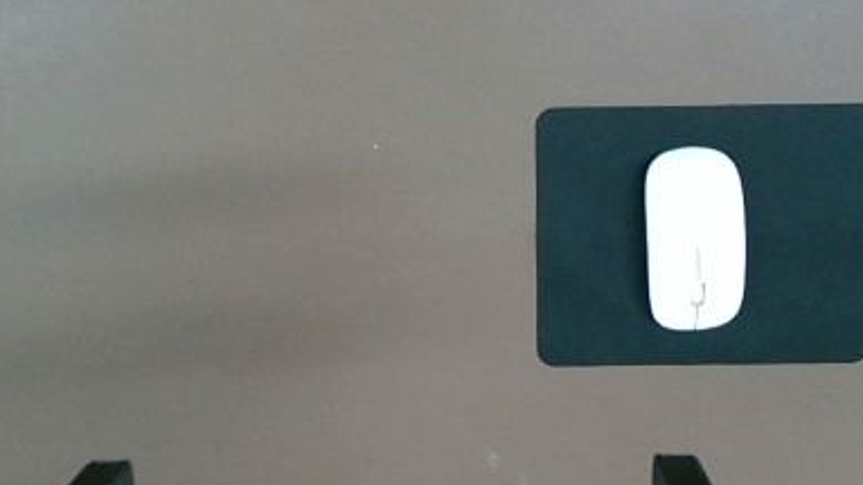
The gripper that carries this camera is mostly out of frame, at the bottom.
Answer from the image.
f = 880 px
In the approach direction, what's the distance between the fingertips and the white mouse, in inches? Tell me briefly. Around 13.9 inches forward.
Is the white mouse on the left or right of the gripper as seen in the photo? Tell me briefly. Confirmed: right.
Please tell me how far I should go up or down in the gripper frame to center on the white mouse. Report lengths in inches. Tell me briefly. A correction of 0.3 inches up.
